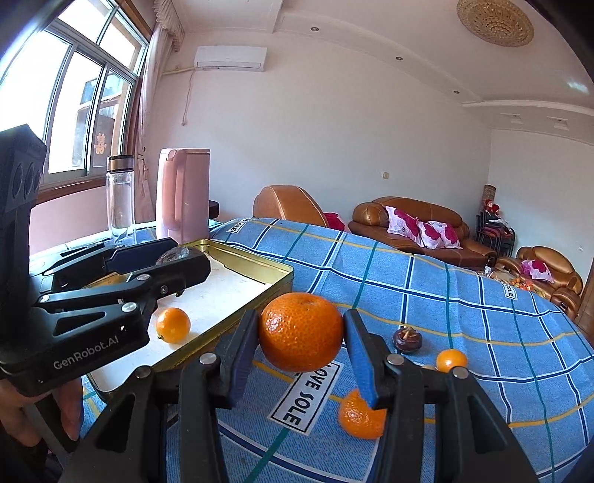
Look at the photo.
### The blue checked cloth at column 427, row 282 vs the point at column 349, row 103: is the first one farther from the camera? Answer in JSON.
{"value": false}

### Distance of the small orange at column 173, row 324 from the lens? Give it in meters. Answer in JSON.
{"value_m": 0.20}

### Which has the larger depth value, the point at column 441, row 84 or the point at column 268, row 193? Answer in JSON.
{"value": "point at column 441, row 84"}

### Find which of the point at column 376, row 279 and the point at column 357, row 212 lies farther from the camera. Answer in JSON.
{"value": "point at column 357, row 212"}

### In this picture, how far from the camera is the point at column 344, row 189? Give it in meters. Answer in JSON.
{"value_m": 2.66}

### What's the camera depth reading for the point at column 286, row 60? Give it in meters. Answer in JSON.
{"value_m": 1.92}

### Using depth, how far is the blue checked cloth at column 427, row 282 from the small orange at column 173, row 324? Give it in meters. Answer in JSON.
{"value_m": 0.38}

